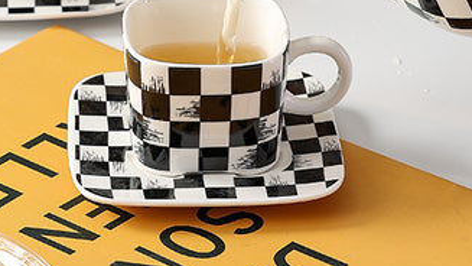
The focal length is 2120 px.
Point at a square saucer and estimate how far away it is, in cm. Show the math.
Position in the image: (160, 190)
Edges: (68, 146), (342, 169)
Apparent span = √((342 - 68)² + (169 - 146)²) = 275 px
True span ≈ 12.4 cm
Distance = focal length × true span / apparent span = 2120 × 12.4 / 275 = 95.6 cm
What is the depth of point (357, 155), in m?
0.982
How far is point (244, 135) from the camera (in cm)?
93.9
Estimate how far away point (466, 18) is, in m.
0.943
